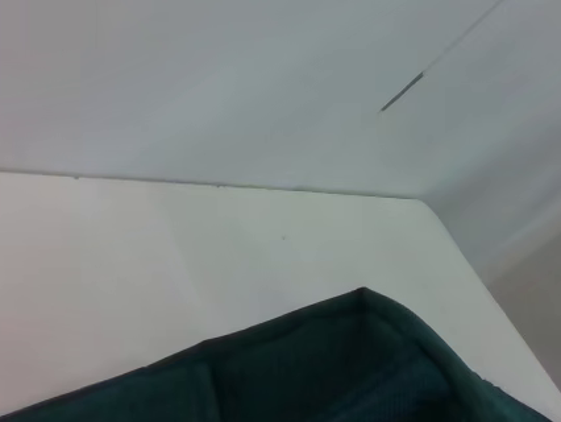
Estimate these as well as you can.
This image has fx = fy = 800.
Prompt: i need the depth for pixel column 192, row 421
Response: Depth: 15.6 inches.

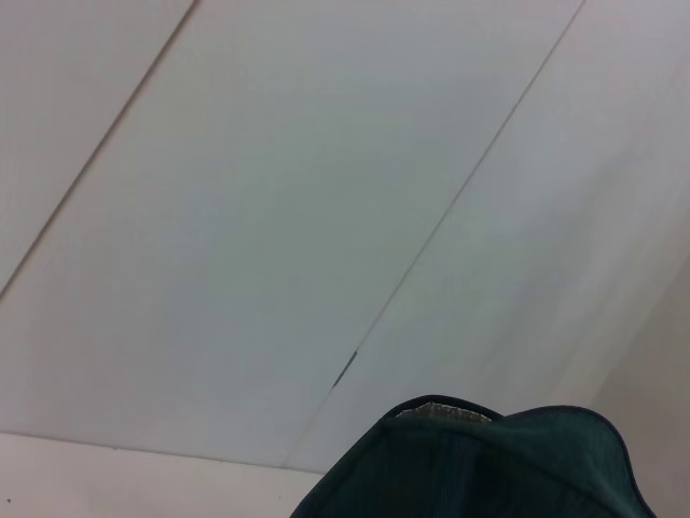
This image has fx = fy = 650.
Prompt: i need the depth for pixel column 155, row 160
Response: Depth: 16.3 inches.

